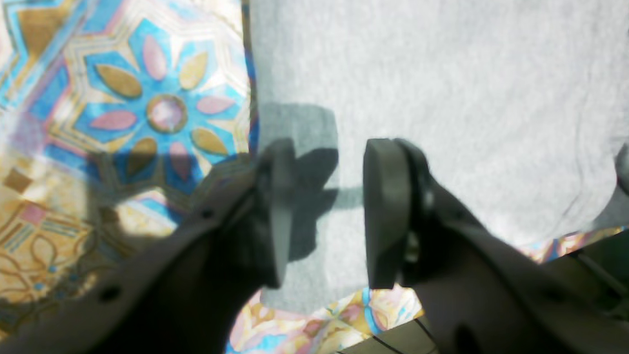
Which is nearer to us in this shot, the point at (238, 198) or the point at (135, 218)? Tell me briefly.
The point at (238, 198) is nearer the lens.
What's the 3D distance the point at (295, 29) to the tablecloth located at (82, 108)? Tell me briefly.
approx 97 mm
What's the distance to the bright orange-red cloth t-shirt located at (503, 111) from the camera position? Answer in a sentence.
There isn't a bright orange-red cloth t-shirt in this view.
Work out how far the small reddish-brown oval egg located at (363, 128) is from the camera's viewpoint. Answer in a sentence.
No small reddish-brown oval egg in view, so I can't say.
